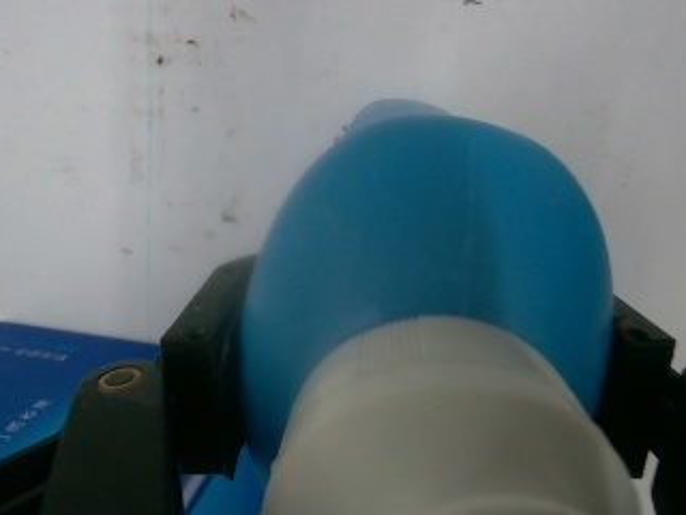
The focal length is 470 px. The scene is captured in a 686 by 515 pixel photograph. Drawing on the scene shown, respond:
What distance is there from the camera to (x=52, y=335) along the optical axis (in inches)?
9.59

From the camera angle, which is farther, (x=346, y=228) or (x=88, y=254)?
(x=88, y=254)

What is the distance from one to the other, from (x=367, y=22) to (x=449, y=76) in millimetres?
43

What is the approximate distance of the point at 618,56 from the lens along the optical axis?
20.1 cm

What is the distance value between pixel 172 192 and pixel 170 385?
0.551 ft

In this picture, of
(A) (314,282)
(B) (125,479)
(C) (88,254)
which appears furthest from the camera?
(C) (88,254)

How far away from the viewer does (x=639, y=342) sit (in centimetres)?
7.9

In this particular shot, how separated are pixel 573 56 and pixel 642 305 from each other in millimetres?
125

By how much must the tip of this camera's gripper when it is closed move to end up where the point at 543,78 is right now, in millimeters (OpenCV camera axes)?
(78, -87, 91)

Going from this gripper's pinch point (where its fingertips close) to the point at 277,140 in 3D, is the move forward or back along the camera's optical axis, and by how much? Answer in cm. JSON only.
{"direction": "forward", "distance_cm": 10.4}

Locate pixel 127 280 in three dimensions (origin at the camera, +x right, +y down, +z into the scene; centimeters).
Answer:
(-11.0, 1.2, 23.9)

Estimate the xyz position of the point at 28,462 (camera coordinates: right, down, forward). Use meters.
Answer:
(-0.045, 0.029, 0.066)

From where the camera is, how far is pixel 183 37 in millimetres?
206

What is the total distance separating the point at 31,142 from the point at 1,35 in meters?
0.047

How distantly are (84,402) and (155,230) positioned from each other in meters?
0.178

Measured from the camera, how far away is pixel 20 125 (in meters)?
0.219

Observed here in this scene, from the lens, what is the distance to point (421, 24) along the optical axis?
20.1cm

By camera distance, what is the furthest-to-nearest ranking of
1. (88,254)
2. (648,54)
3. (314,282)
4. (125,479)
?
(88,254)
(648,54)
(314,282)
(125,479)

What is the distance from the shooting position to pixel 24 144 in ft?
0.726

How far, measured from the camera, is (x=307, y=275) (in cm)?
7.6

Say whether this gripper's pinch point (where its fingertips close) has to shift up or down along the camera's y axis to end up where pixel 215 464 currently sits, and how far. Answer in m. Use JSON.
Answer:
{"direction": "down", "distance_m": 0.028}

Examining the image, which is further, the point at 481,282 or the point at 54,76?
the point at 54,76

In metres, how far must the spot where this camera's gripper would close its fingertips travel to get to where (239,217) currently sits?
0.133

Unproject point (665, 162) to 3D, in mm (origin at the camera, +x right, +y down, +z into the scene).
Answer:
(149, -44, 211)

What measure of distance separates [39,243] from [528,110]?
9.65 inches

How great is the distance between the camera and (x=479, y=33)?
201 mm

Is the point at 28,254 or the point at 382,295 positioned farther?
the point at 28,254
